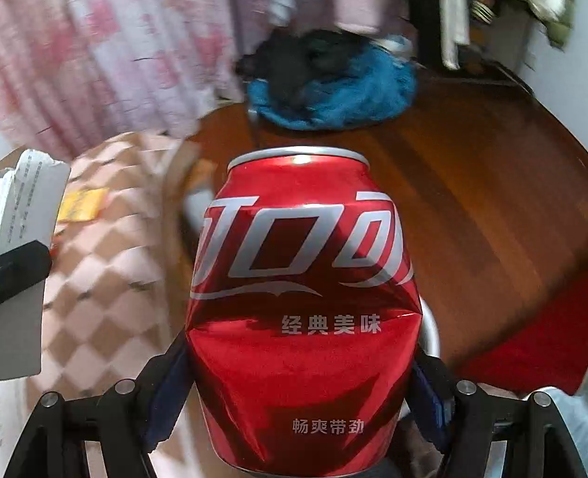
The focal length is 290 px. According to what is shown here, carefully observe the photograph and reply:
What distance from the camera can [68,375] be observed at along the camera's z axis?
0.746ft

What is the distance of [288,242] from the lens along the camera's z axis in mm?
80

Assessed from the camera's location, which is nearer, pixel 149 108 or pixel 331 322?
pixel 331 322

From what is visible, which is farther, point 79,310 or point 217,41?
point 217,41

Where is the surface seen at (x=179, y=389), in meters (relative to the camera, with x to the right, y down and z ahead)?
(-0.037, 0.048, 0.080)

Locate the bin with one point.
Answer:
(430, 336)

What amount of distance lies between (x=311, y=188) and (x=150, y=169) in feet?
1.534

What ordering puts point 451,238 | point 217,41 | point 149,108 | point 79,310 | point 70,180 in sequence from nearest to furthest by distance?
1. point 79,310
2. point 70,180
3. point 451,238
4. point 217,41
5. point 149,108

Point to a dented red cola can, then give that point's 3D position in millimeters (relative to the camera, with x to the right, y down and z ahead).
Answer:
(301, 308), at (2, 20, 81)

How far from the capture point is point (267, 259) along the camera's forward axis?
0.082 meters

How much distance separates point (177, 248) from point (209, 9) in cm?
91.0

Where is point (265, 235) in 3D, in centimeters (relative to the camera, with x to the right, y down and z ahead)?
(-0.8, -0.1, 8.2)

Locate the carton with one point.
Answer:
[18,327]

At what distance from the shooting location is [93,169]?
397mm

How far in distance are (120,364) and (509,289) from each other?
0.894m

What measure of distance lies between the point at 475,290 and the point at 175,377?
79.6 centimetres

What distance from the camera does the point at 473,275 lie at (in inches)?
27.00

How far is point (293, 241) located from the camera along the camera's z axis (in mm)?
80

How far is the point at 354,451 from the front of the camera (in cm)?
7.0

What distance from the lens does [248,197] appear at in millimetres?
85
